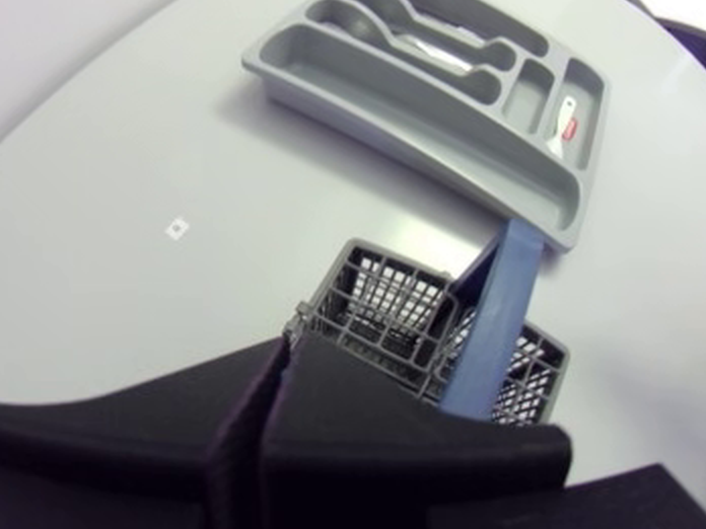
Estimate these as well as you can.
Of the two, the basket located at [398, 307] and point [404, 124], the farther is point [404, 124].
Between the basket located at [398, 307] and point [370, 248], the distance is 4.0 centimeters.
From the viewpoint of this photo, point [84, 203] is 38.2 centimeters away.
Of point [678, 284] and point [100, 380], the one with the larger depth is point [678, 284].
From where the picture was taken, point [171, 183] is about 40.0 centimeters away.
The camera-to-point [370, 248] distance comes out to 25.8 centimeters.
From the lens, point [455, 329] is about 24.6 centimeters away.
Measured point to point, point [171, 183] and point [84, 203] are 9.0 centimeters apart.
